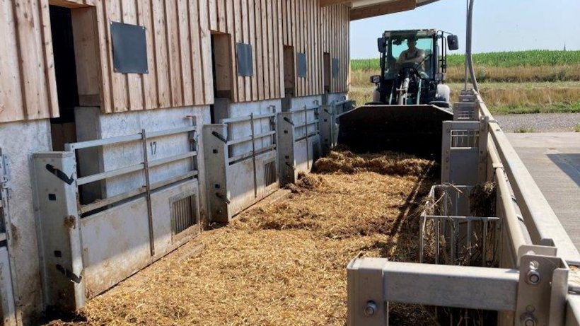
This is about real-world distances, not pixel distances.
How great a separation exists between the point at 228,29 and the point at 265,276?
4091 mm

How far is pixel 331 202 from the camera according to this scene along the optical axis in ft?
27.4

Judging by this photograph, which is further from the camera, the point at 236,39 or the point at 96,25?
the point at 236,39

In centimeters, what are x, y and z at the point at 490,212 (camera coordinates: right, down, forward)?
(163, 40, 430)

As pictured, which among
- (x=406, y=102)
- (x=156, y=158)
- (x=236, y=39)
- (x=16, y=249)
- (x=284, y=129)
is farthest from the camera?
(x=406, y=102)

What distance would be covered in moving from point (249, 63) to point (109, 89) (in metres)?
3.69

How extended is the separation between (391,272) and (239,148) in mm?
6645

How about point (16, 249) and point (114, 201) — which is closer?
point (16, 249)

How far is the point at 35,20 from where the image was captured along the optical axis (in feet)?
13.8

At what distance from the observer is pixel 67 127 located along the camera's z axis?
229 inches

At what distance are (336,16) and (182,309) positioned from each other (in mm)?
12323

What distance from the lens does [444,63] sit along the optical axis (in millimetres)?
14320

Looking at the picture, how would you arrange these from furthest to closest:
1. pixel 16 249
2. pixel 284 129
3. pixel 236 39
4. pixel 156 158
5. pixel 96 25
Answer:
pixel 284 129, pixel 236 39, pixel 156 158, pixel 96 25, pixel 16 249

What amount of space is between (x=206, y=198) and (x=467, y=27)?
34.3ft

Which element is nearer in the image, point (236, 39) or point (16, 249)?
point (16, 249)

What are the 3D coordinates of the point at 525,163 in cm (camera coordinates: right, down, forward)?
(489, 1, 1100)

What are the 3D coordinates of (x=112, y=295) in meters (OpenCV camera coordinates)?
(-1.56, 1.17, 4.68)

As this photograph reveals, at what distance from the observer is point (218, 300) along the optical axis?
15.1 ft

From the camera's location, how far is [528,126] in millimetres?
20516

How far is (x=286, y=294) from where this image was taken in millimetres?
4711

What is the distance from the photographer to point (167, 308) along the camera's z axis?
4.38 m

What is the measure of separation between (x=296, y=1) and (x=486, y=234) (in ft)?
27.6

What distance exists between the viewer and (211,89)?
727cm
